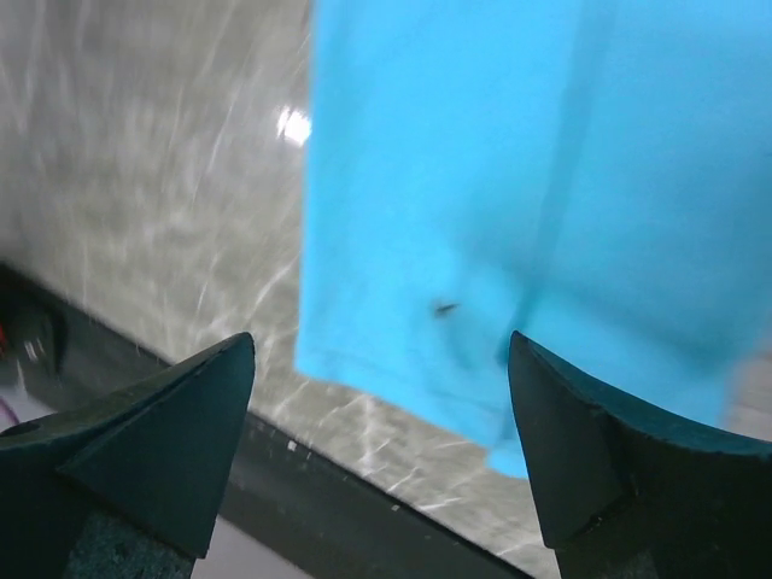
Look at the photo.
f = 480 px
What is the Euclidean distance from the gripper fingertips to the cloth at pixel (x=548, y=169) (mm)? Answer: Estimated at 105 mm.
